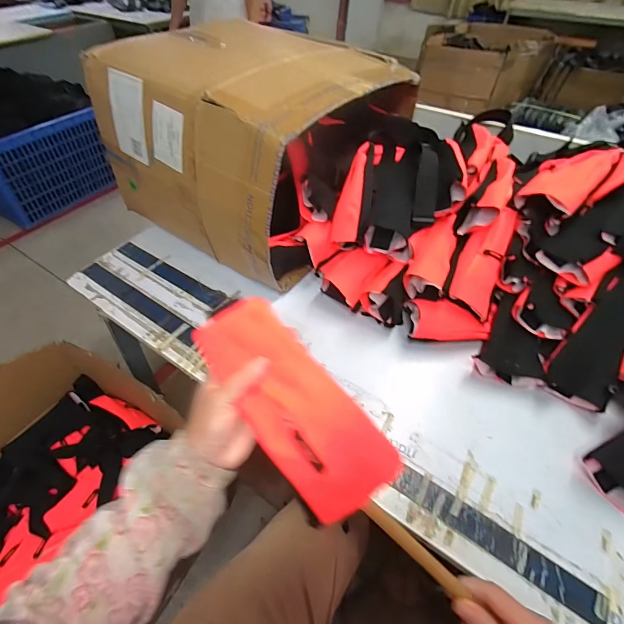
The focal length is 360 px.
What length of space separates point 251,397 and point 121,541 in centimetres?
16.3

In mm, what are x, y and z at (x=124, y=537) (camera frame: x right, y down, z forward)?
(-164, 196, 306)

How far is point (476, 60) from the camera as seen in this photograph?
2.145 m

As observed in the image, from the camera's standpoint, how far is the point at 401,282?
2.169 feet

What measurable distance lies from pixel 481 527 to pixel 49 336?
72.12 inches

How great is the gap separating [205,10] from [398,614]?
2505 millimetres

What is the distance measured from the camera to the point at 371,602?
90.3 cm

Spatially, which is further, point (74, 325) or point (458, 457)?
point (74, 325)

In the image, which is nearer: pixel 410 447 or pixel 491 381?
pixel 410 447

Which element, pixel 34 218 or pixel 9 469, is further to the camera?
pixel 34 218

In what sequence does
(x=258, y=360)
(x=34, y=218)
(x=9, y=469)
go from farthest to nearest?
(x=34, y=218) > (x=9, y=469) > (x=258, y=360)

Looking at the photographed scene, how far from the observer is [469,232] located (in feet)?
2.205

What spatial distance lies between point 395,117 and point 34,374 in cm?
111.1

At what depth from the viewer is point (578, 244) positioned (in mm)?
637

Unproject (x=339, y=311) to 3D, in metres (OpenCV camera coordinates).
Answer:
(0.052, -0.004, 0.727)

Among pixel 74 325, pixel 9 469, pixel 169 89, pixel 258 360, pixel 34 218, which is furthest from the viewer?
pixel 34 218

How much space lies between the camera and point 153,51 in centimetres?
59.9

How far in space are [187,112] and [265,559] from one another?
2.180ft

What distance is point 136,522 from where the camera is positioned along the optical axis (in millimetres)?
308

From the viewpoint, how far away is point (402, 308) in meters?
0.688

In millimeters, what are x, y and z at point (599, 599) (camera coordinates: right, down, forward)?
(332, 332, 465)

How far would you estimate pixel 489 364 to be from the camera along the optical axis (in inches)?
24.65

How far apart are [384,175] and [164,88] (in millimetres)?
464
